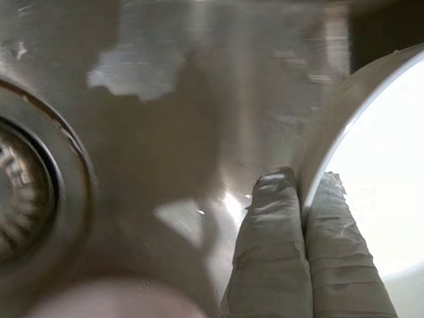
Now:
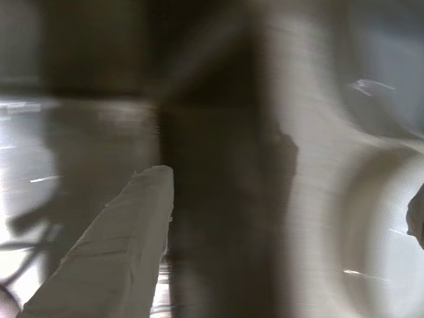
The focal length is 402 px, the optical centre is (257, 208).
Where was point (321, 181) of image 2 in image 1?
out of view
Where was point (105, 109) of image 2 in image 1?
[272, 1]
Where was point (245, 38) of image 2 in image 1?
out of view
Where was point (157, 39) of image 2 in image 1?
out of view
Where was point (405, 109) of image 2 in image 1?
out of view
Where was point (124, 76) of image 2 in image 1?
out of view
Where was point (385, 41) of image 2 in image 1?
out of view
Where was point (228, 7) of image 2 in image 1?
out of view
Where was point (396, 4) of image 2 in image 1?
out of view
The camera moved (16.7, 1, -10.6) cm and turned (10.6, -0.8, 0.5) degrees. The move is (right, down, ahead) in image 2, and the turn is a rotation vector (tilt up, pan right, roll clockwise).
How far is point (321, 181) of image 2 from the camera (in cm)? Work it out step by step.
Same point in image 1: out of view, so can't triangulate
Depth by eye ≈ 25.1 cm
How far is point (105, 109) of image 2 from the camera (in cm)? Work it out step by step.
Same point in image 1: (272, 1)
Lens distortion: small
Corrected for the turn = (272, 1) rotated by (-10.6, 0.8, -0.5) degrees = (275, 88)
Shift in x = 275 - 105 = 170 px
Pixels from centre = 275 - 257 = 18 px
Depth = (focal length · move right - pixels from centre · move ahead) / shift = (402 · 16.7 - 18 · (-10.6)) / 170 = (6713.4 - (-190.8)) / 170 = 6904.2 / 170 = 40.6 cm
